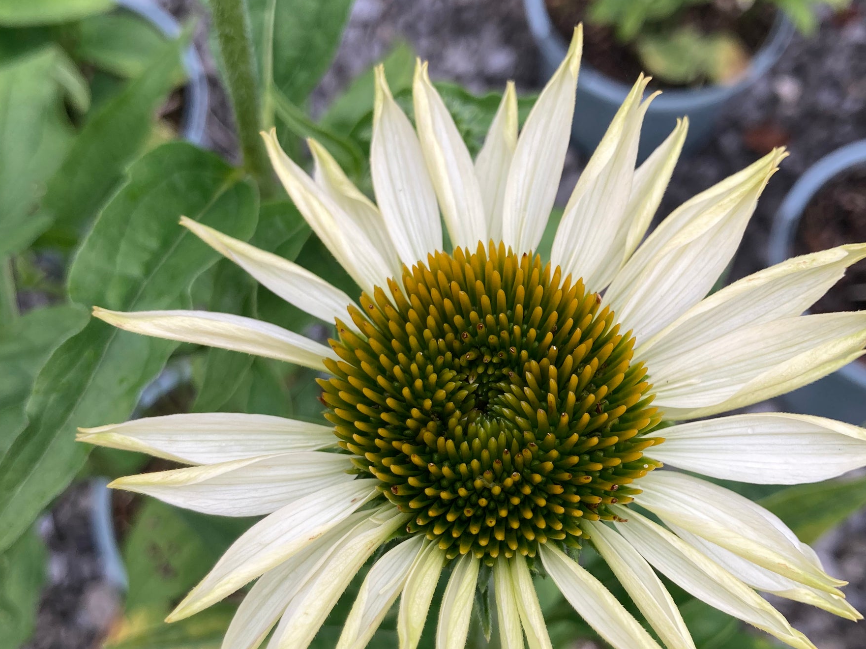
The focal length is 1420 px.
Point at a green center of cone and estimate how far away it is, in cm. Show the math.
Position in the image: (491, 403)
Opposite edges: (338, 324), (634, 482)
Size in pixels = sqrt((634 - 338)**2 + (482 - 324)**2) = 336 px
Actual size ~ 4.2 cm
Depth = focal length * actual size / size in pixels = 1420 * 4.2 / 336 = 17.8 cm
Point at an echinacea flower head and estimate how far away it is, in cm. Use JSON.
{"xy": [514, 407], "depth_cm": 17.7}
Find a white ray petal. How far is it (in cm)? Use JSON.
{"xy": [778, 447], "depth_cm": 16.5}
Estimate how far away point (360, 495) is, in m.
0.172
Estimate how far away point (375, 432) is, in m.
0.175
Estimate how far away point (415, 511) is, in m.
0.175
